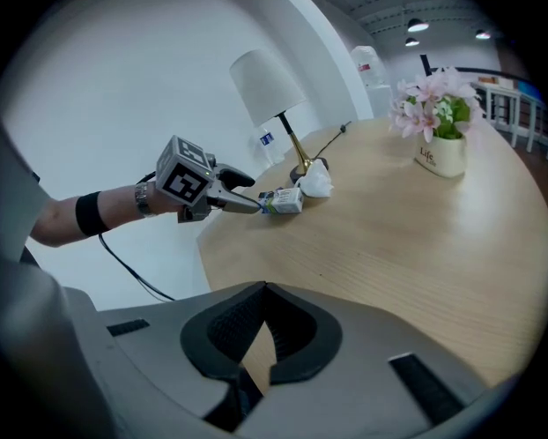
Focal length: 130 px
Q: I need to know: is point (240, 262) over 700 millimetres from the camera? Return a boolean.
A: False
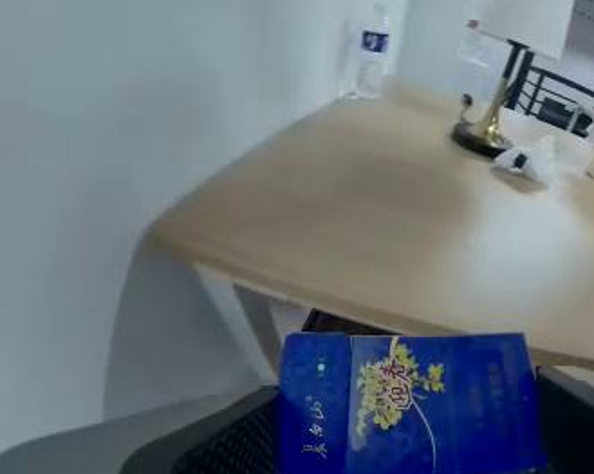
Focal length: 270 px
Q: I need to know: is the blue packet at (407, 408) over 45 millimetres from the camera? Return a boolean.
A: True
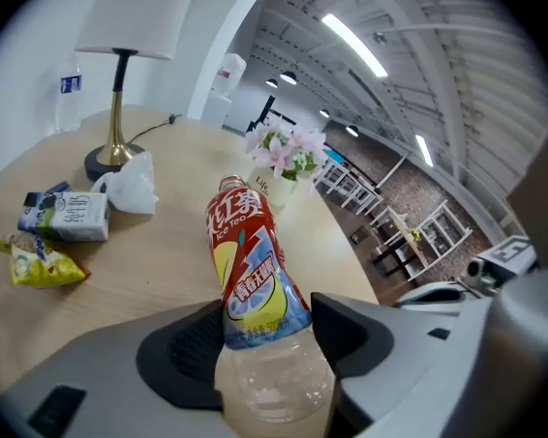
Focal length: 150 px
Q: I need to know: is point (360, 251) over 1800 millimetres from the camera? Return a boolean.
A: True
